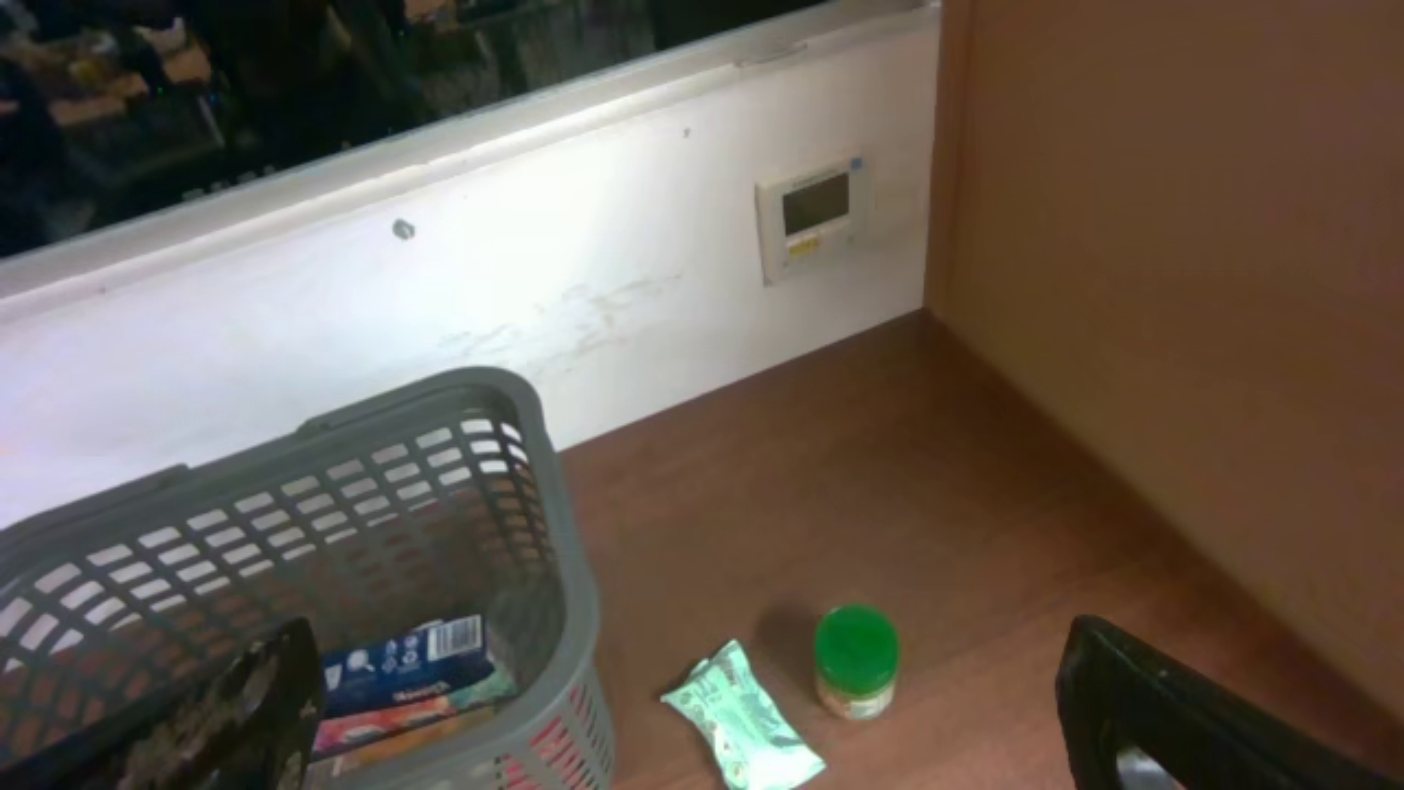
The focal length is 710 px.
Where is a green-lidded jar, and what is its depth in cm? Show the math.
Location: (856, 637)
Edges: (856, 606), (856, 718)
Size in pixels = 718 - 606 = 112 px
Actual size ≈ 9.2 cm
Distance = focal length * actual size / size in pixels = 710 * 9.2 / 112 = 58.3 cm
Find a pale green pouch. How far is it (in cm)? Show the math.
Location: (742, 745)
Edges: (713, 751), (776, 706)
Size in pixels = sqrt((776 - 713)^2 + (751 - 706)^2) = 77 px
Actual size ≈ 6.6 cm
Distance = focal length * actual size / size in pixels = 710 * 6.6 / 77 = 60.9 cm
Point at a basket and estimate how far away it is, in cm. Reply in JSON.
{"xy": [382, 525], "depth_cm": 61.5}
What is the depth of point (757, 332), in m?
0.869
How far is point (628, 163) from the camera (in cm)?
67.1
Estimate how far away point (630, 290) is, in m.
0.762
